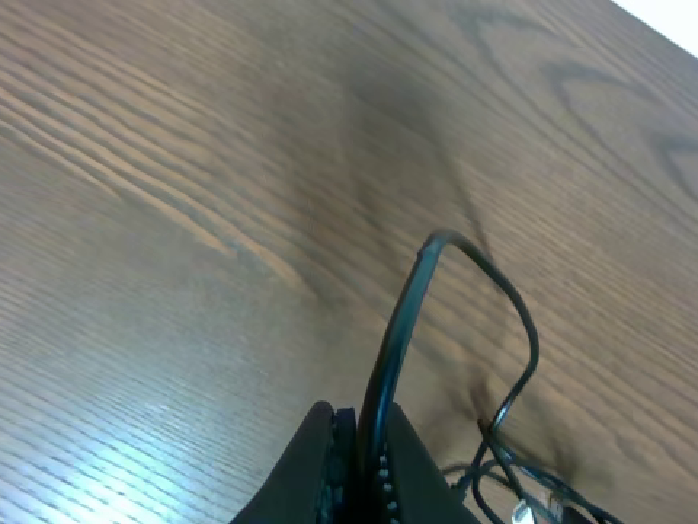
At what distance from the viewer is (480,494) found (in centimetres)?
31.0

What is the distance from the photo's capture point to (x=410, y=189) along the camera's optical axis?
33.4 centimetres

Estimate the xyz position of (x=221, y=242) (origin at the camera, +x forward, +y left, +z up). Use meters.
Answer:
(0.301, 0.080, 0.012)

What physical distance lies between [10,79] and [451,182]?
0.954 ft

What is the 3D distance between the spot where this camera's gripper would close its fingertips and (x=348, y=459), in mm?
17

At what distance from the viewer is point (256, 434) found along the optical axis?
28.7 cm

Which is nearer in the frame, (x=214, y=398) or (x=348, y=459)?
(x=348, y=459)

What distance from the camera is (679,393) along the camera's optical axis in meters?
0.356

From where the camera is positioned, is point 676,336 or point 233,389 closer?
point 233,389

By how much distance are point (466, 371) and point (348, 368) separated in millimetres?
82

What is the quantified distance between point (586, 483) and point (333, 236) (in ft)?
0.816

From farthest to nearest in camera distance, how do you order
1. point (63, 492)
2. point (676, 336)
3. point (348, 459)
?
point (676, 336) > point (63, 492) > point (348, 459)

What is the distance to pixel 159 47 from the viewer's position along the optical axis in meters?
0.312

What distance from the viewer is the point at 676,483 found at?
0.343m

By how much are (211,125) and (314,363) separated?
168 millimetres

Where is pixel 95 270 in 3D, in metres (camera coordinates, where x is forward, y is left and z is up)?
(0.282, 0.151, -0.005)

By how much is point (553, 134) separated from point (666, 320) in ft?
0.563

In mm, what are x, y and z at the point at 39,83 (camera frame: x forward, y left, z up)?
(292, 191, 110)

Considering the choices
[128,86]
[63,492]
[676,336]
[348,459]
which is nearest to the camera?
[348,459]

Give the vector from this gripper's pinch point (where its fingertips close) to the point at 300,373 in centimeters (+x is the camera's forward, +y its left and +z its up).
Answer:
(20.3, 3.1, -3.6)

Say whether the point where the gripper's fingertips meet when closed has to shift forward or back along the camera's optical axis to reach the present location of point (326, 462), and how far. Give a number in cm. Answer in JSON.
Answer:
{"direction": "back", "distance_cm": 2.1}

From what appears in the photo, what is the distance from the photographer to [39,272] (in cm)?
27.5

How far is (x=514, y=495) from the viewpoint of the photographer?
12.40 inches

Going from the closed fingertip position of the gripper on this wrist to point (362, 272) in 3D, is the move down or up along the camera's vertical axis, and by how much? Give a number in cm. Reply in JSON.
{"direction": "up", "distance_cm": 2.7}

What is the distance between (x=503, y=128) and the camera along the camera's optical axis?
0.359 meters

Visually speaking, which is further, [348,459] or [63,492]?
[63,492]

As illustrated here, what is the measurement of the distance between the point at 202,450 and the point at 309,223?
0.503ft
